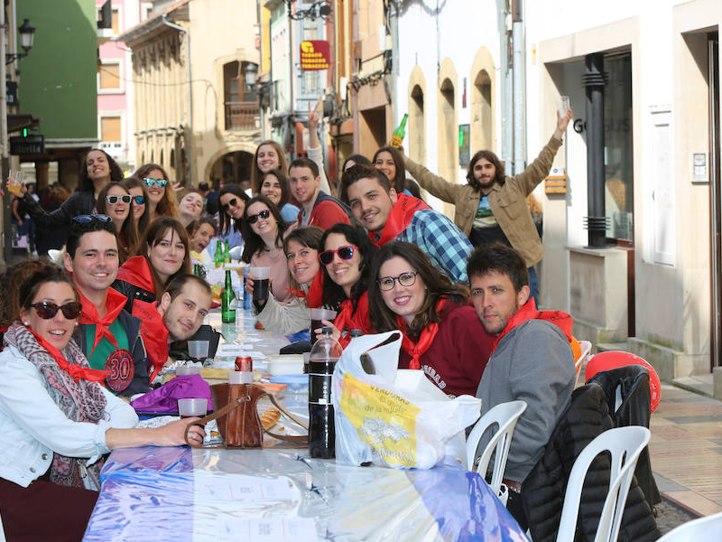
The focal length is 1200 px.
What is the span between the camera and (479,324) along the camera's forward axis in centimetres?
472

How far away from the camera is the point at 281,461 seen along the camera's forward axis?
359cm

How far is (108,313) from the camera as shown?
5014 mm

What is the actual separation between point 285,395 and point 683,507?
6.87 feet

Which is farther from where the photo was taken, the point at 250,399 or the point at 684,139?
the point at 684,139

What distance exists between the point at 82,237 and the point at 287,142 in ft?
99.1

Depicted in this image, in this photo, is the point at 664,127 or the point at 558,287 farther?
the point at 558,287

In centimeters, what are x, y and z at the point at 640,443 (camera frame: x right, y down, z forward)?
(78, 48, 336)

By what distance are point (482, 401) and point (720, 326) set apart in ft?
16.0

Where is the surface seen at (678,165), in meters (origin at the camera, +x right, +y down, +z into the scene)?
(2.36, -0.78, 8.89)

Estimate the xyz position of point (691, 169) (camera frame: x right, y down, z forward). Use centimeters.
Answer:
(243, -75, 878)

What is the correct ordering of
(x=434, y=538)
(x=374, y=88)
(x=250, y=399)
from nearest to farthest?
(x=434, y=538), (x=250, y=399), (x=374, y=88)

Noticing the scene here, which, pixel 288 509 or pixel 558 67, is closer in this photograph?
pixel 288 509

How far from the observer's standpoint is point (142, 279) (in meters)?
6.28

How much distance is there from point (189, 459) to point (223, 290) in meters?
4.04

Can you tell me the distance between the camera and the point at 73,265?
16.8 ft

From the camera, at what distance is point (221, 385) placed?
12.5 feet

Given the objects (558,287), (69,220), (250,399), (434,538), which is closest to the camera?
(434,538)

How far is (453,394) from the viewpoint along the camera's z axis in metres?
4.76

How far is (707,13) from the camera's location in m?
8.32

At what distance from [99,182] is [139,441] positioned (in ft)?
17.1

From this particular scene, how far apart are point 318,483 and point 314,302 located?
3.28m

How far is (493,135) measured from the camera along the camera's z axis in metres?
13.8
